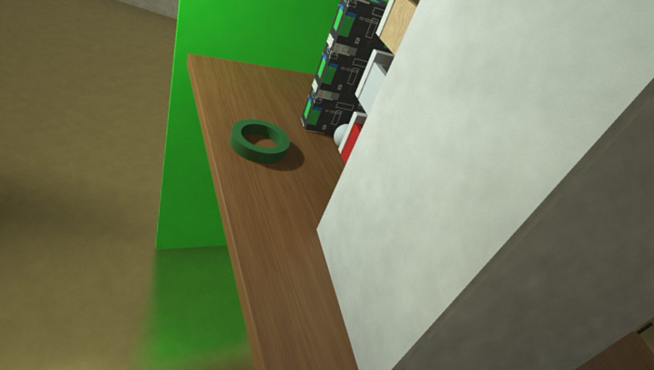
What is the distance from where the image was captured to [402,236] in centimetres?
39.0

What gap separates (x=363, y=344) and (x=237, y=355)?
1.057m

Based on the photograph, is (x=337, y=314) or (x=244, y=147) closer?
(x=337, y=314)

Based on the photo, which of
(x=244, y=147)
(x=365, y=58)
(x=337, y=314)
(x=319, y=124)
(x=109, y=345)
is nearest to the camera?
(x=337, y=314)

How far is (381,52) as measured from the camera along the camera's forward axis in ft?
1.724

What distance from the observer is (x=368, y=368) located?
42.8cm

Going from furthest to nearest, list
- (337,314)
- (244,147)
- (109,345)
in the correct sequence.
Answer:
(109,345)
(244,147)
(337,314)

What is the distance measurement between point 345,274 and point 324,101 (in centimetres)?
40.7

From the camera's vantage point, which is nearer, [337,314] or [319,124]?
[337,314]

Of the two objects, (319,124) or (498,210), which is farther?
(319,124)

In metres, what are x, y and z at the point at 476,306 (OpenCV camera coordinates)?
(0.127, 0.103, 0.327)

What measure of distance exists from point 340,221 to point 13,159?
1805mm

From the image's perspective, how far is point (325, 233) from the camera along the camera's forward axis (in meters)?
0.572

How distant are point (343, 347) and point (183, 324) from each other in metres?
1.092

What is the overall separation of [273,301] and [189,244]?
124.9cm

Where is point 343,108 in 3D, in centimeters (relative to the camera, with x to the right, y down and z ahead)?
(3.5, -16.1, 80.7)

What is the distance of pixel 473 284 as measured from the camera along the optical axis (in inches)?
12.08

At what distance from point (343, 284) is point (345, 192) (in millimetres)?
122

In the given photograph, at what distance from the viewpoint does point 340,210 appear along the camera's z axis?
530 mm

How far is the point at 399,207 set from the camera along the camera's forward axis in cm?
40.0

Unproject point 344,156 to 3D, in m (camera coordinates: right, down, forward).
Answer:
(0.026, -0.043, 0.588)

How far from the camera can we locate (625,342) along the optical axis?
81.65 inches

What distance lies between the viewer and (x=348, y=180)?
0.516m
